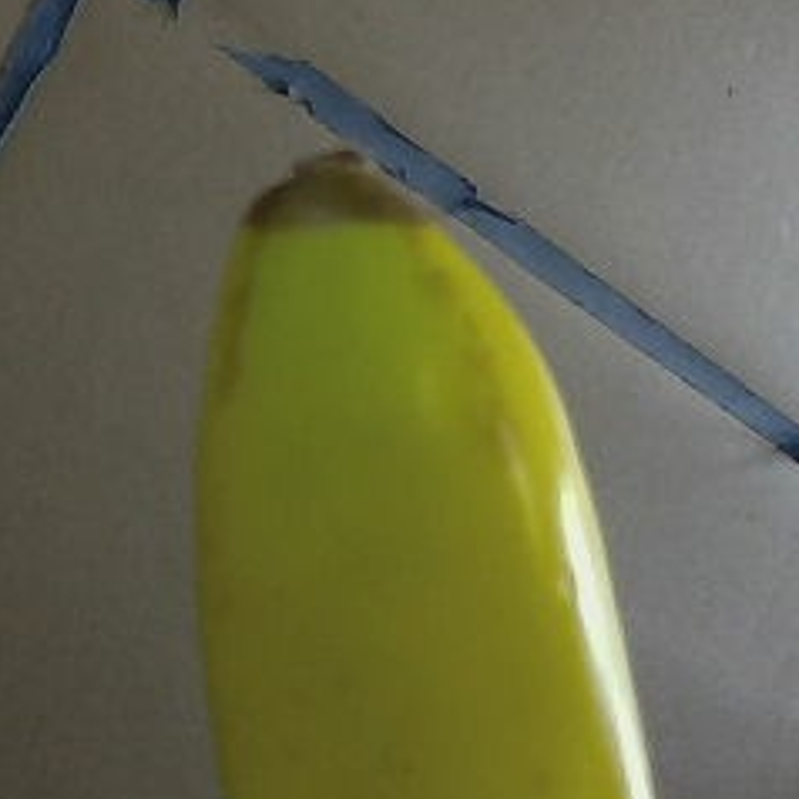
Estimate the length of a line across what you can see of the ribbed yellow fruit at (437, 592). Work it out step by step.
Physical size ~ 3.9 cm
Edge pixels: (202, 629), (607, 567)
Size in the image = sqrt((607 - 202)**2 + (629 - 567)**2) = 410 px
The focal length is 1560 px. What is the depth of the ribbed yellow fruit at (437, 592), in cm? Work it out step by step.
Distance = focal length * physical size / size in the image = 1560 * 3.9 / 410 = 14.8 cm
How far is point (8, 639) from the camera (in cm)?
32.1
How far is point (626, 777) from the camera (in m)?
0.139
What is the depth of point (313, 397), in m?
0.143
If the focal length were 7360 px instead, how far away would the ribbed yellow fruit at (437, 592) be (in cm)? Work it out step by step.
Distance = focal length * physical size / size in the image = 7360 * 3.9 / 410 = 70.0 cm
